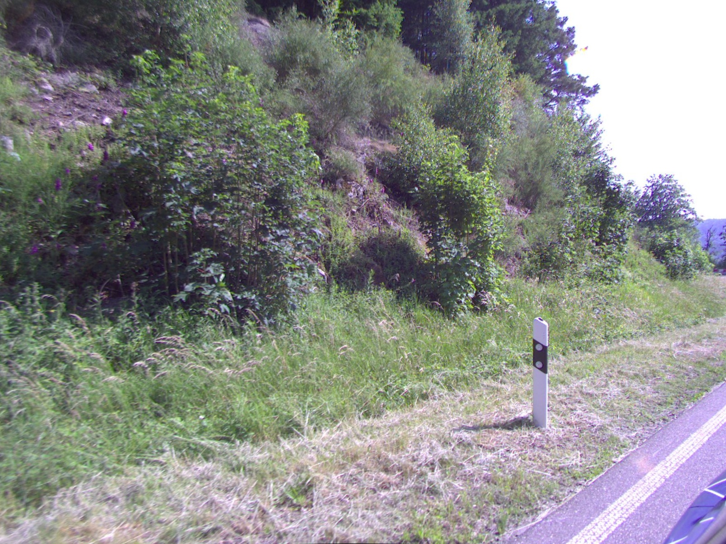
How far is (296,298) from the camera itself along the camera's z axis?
7.01m

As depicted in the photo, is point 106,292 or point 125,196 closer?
point 106,292

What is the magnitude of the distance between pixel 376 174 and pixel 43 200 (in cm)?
795

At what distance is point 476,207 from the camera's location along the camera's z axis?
8.86 m

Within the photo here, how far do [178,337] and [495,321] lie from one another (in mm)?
4690

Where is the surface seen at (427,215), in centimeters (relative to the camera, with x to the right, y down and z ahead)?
(134, -114, 933)

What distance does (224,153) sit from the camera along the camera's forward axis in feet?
17.5

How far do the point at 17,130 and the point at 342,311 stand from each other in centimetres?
549

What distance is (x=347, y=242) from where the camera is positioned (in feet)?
29.3

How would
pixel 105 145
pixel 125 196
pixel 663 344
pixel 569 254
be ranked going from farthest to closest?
pixel 569 254 → pixel 663 344 → pixel 105 145 → pixel 125 196

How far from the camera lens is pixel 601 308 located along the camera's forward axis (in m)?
9.96

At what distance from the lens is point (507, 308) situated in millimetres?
9051

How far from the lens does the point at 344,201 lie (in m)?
10.1

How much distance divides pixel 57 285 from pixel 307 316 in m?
3.07

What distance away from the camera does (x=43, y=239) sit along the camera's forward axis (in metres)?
5.75

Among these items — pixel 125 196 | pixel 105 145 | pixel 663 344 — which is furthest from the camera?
pixel 663 344

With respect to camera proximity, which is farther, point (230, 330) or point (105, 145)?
point (105, 145)

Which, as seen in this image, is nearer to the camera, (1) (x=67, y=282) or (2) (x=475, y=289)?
(1) (x=67, y=282)

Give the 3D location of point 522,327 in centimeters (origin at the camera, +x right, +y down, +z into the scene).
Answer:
(285, 96, 810)

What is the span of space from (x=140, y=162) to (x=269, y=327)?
8.26 feet

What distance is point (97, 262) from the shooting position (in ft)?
18.7

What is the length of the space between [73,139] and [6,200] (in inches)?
65.8

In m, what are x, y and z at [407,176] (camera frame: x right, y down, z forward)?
(1.22, -2.51, 12.28)
